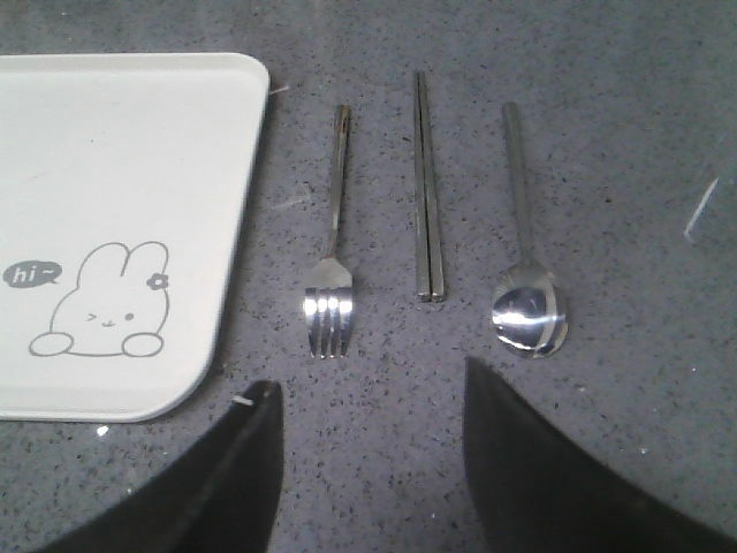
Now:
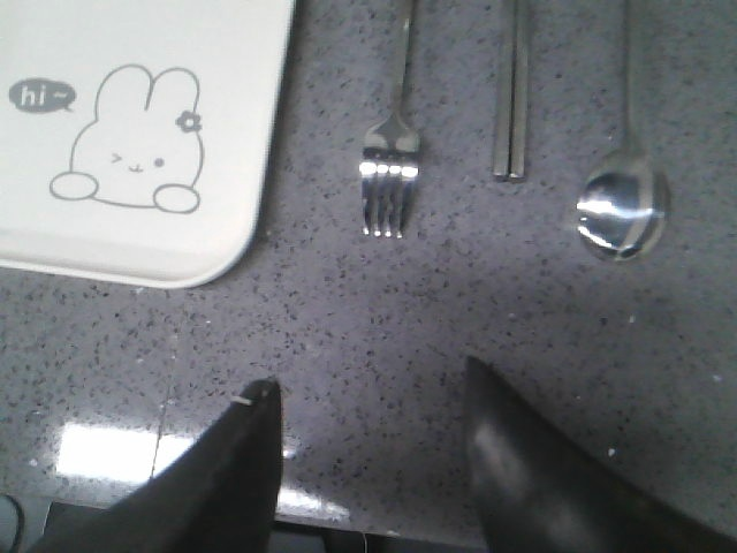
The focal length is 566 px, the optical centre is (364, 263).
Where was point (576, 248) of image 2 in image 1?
[497, 349]
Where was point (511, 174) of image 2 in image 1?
[433, 293]
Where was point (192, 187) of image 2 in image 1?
[157, 333]
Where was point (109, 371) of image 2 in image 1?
[67, 512]
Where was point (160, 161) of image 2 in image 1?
[130, 315]
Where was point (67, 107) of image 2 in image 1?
[53, 281]
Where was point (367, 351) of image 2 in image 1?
[317, 464]
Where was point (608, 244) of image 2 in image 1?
[525, 346]
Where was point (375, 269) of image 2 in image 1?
[322, 386]
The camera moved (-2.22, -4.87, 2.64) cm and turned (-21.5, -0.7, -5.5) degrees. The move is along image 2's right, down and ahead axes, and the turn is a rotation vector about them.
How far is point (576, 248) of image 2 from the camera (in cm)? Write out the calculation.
Same point in image 1: (497, 349)
Lens distortion: small
Corrected for the turn = (497, 349) rotated by (21.5, 0.7, 5.5) degrees = (507, 147)
Parallax in y = 147 - 248 = -101 px
Pixels from centre = 147 - 263 = -116 px
Depth = (focal length * move down - pixels from centre * move ahead) / parallax = (566 * (-4.87) - (-116) * 2.64) / (-101) = (-2756.42 - (-306.24)) / (-101) = -2450.18 / (-101) = 24.3 cm
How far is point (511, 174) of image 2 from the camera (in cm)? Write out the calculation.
Same point in image 1: (433, 293)
Lens distortion: small
Corrected for the turn = (433, 293) rotated by (21.5, 0.7, 5.5) degrees = (451, 82)
Parallax in y = 82 - 174 = -92 px
Pixels from centre = 82 - 263 = -181 px
Depth = (focal length * move down - pixels from centre * move ahead) / parallax = (566 * (-4.87) - (-181) * 2.64) / (-92) = (-2756.42 - (-477.84)) / (-92) = -2278.58 / (-92) = 24.8 cm
